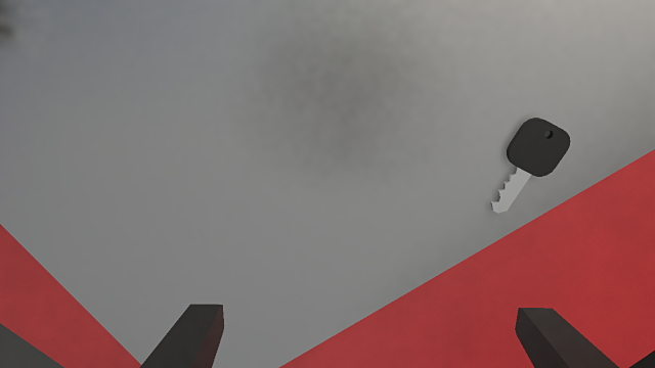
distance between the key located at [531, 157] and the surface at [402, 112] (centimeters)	6.4
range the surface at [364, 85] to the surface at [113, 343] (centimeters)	19.8
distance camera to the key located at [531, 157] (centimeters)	20.7
